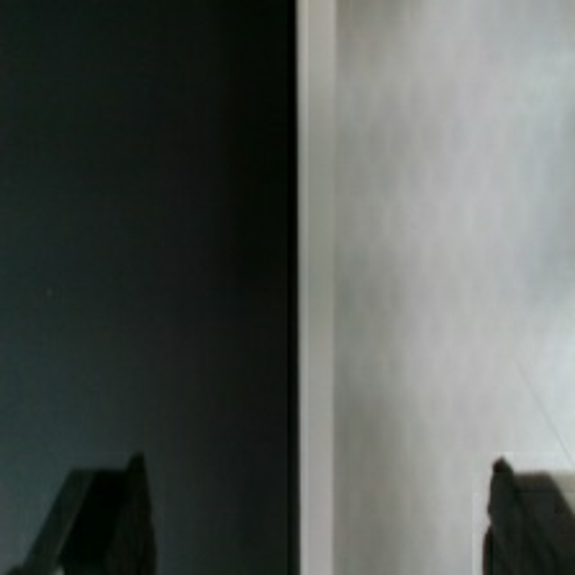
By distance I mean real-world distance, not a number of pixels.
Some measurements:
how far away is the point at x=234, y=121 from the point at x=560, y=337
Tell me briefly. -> ~9.6 cm
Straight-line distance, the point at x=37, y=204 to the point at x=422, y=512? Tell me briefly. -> Around 11.9 cm.
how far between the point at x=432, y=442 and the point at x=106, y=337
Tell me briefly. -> It's about 9.5 cm.
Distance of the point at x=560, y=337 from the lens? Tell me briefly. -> Estimated at 11.4 cm.
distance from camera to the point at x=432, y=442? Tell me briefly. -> I'd estimate 11.8 cm.
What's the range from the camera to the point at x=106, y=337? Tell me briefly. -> Maybe 11.5 cm.
